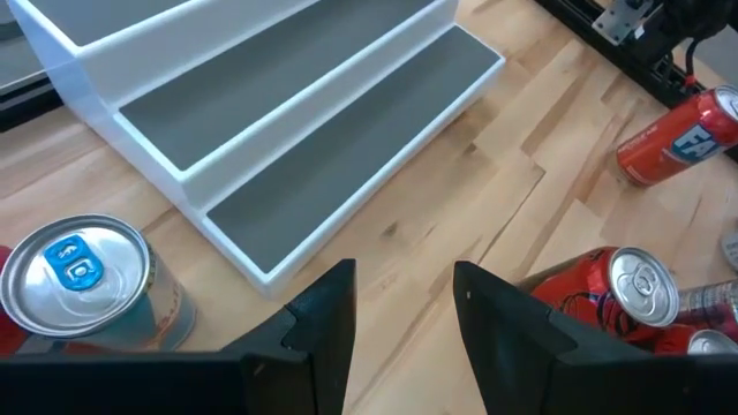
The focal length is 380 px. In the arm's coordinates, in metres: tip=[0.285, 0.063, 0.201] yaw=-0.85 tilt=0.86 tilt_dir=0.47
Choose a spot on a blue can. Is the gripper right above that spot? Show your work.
Blue can: pixel (90, 289)
Spot straight below the gripper: (310, 355)
Gap right in the picture ≈ -0.109 m
Gap up in the picture ≈ 0.008 m
Picture right, in the arm's axes = (cos(yaw), sin(yaw)) = (cos(-0.85), sin(-0.85)) = (0.660, -0.751)
Picture up, in the arm's axes = (-sin(yaw), cos(yaw)) = (0.751, 0.660)
Move = gap right * picture right + gap up * picture up = -0.109 * (0.660, -0.751) + 0.008 * (0.751, 0.660) = (-0.066, 0.087) m
Target = tip + move = (0.285, 0.063) + (-0.066, 0.087) = (0.219, 0.150) m
Distance to move = sqrt((-0.066)^2 + 0.087^2) = 0.109 m
Lined up (within 0.02 m)? 0.109 >= 0.02, so no
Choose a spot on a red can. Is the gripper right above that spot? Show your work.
Red can: pixel (693, 133)
Spot straight below the gripper: (310, 355)
Gap right in the picture ≈ 0.369 m
Gap up in the picture ≈ 0.219 m
Picture right, in the arm's axes = (cos(yaw), sin(yaw)) = (cos(-0.85), sin(-0.85)) = (0.660, -0.751)
Picture up, in the arm's axes = (-sin(yaw), cos(yaw)) = (0.751, 0.660)
Move = gap right * picture right + gap up * picture up = 0.369 * (0.660, -0.751) + 0.219 * (0.751, 0.660) = (0.408, -0.133) m
Target = tip + move = (0.285, 0.063) + (0.408, -0.133) = (0.693, -0.070) m
Distance to move = sqrt(0.408^2 + (-0.133)^2) = 0.429 m
Lined up (within 0.02 m)? 0.429 >= 0.02, so no
